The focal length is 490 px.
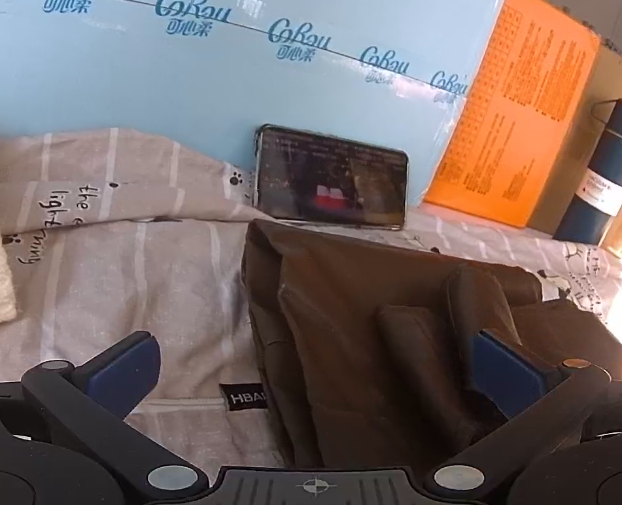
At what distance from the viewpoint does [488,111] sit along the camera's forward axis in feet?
1.735

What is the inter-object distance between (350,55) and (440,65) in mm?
102

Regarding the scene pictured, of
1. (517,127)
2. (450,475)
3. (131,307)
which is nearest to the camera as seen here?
(450,475)

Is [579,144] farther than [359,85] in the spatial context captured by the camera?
Yes

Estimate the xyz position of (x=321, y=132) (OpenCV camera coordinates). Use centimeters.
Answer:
(0.9, -9.9, 39.7)

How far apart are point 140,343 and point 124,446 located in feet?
0.182

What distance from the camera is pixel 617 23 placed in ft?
14.265

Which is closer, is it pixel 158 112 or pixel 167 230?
pixel 167 230

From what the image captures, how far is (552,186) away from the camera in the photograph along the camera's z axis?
1.956 feet

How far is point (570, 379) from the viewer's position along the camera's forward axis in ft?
0.291

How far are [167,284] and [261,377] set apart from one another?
71 mm

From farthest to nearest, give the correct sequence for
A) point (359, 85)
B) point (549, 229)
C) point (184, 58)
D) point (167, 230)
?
point (549, 229)
point (359, 85)
point (184, 58)
point (167, 230)

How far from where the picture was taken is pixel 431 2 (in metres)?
0.377

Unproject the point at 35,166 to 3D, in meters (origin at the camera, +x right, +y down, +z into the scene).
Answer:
(-0.176, -0.052, 0.272)

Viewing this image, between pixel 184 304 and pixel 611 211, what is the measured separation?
0.551 meters

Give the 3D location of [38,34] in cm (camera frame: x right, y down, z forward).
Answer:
(-17.3, -13.4, 25.1)

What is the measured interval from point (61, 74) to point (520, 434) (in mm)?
316

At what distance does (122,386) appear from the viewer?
0.111 meters

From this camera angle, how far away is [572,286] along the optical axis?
1.350 feet

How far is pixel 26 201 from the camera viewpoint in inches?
9.27

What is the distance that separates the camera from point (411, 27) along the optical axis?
38.1 cm

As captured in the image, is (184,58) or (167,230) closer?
(167,230)

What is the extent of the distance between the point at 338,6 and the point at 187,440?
12.47 inches
